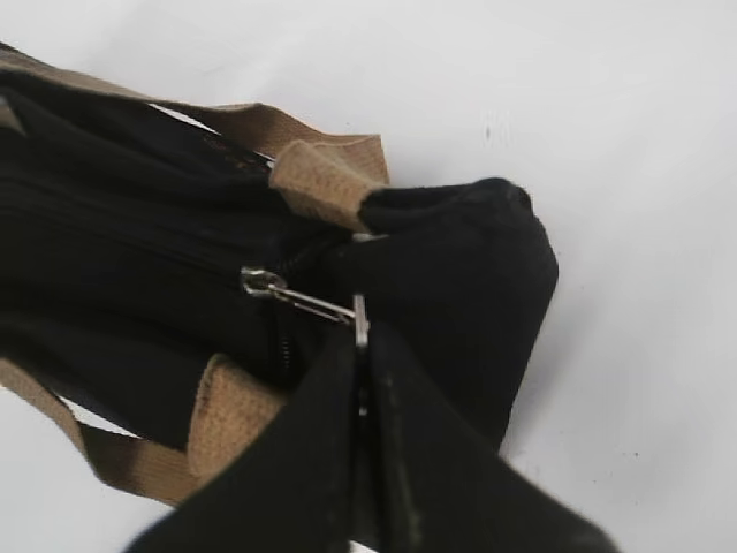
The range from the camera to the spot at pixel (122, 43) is 0.411 metres.
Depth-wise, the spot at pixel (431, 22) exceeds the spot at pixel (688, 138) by 0.052 metres.
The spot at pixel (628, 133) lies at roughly 0.308 metres from the camera.
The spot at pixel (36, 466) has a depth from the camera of 0.354 metres.
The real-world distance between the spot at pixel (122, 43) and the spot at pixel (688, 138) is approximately 0.374 metres.
